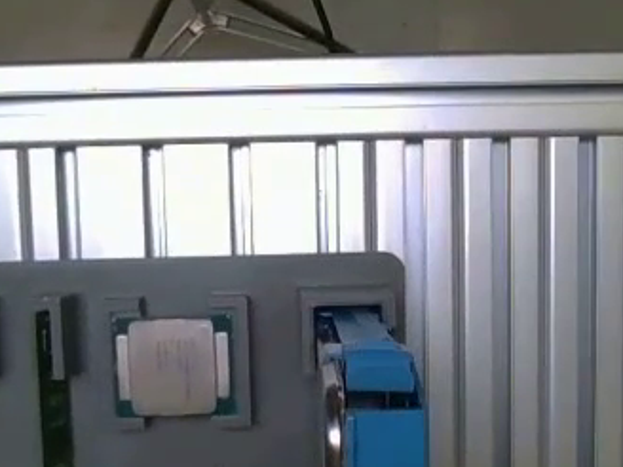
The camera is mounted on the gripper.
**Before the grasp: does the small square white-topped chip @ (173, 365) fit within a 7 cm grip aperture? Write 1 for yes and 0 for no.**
1

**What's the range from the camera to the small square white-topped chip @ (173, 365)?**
13 in.

